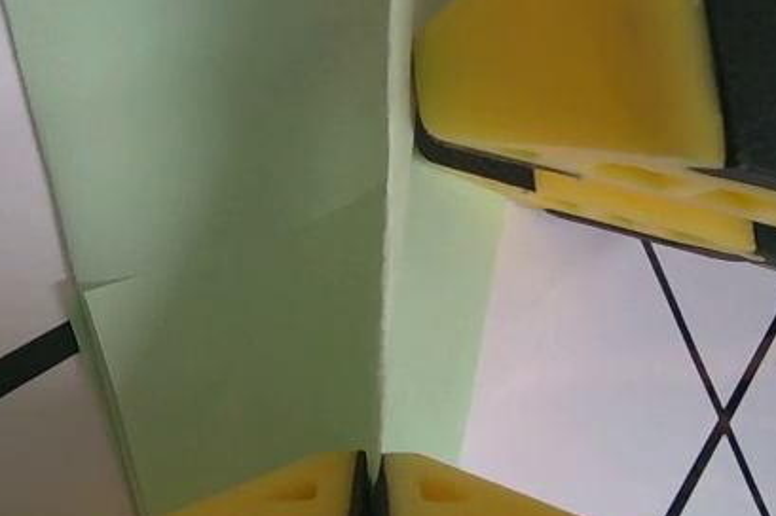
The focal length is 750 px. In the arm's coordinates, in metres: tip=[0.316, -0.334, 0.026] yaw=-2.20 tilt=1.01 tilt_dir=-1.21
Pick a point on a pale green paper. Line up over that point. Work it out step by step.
Pale green paper: pixel (213, 38)
Going straight down, the gripper lands at: (290, 484)
Offset right in the image ≈ -0.018 m
Offset up in the image ≈ 0.065 m
Image right, in the arm's axes = (cos(yaw), sin(yaw)) = (cos(-2.20), sin(-2.20)) = (-0.589, -0.808)
Image up, in the arm's axes = (-sin(yaw), cos(yaw)) = (0.808, -0.589)
Move = offset right · image right + offset up · image up = -0.018 · (-0.589, -0.808) + 0.065 · (0.808, -0.589) = (0.063, -0.024) m
Goal = tip + move = (0.316, -0.334) + (0.063, -0.024) = (0.379, -0.358) m
Distance to move = √(0.063² + (-0.024)²) = 0.067 m
Lined up to begin with (within 0.02 m)? 0.067 ≥ 0.02, so no
